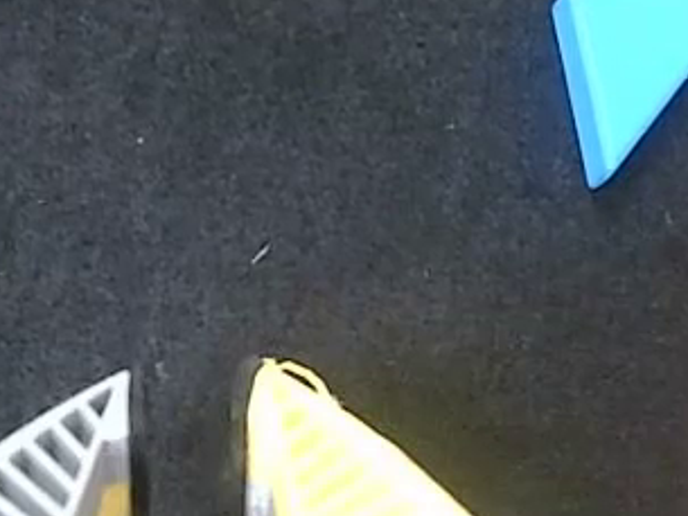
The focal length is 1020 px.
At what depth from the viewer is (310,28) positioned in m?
0.175

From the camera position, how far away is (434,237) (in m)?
0.168

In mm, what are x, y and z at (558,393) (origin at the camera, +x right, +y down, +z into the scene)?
(32, 21, 164)

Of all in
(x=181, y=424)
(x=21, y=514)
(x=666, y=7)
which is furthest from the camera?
(x=666, y=7)

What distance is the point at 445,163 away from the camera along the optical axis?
0.564ft

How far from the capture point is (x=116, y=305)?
15.6cm

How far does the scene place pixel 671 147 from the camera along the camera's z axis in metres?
0.179

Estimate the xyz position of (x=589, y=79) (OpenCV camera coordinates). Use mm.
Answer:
(39, -28, 171)

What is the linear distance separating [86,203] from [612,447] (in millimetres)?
89

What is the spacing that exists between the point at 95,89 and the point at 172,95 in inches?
0.50

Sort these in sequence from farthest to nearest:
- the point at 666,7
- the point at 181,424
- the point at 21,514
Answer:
the point at 666,7, the point at 181,424, the point at 21,514

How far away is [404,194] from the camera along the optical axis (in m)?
0.169

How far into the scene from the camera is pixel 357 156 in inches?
6.69

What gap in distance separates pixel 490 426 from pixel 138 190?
66 millimetres

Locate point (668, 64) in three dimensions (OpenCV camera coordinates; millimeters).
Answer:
(51, -31, 172)

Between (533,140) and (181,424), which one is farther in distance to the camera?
(533,140)

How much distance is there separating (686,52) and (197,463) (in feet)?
0.331

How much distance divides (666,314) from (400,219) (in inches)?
1.72

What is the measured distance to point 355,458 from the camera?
11.5 centimetres

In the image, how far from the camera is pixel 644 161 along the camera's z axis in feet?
0.582

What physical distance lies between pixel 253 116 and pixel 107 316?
0.041 metres

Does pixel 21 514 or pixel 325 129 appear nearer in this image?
pixel 21 514
